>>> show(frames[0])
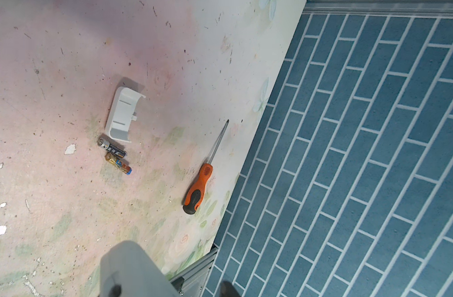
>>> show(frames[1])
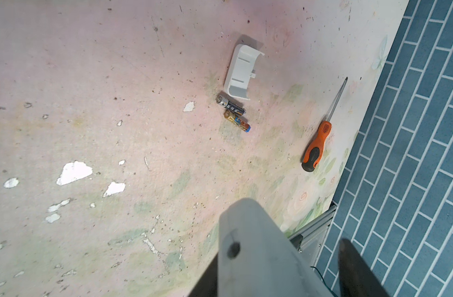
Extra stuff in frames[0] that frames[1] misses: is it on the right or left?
right
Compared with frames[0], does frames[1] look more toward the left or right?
left
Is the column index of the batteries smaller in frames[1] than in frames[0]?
no
